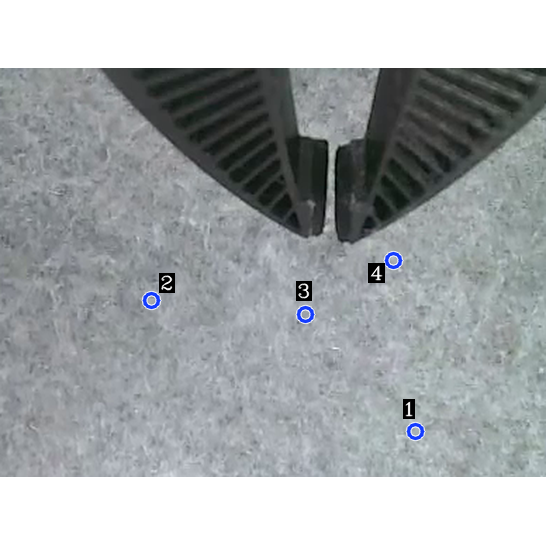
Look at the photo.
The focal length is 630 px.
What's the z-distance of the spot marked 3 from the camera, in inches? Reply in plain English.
The distance between the camera and the spot marked 3 comes out to 10.0 inches.
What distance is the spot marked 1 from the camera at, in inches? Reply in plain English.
The spot marked 1 lies at roughly 9.7 inches from the camera.
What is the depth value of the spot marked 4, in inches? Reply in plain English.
The spot marked 4 has a depth from the camera of 10.0 inches.
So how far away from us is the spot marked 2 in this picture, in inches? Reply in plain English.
Relative to the camera, the spot marked 2 sits at a depth of 10.1 inches.
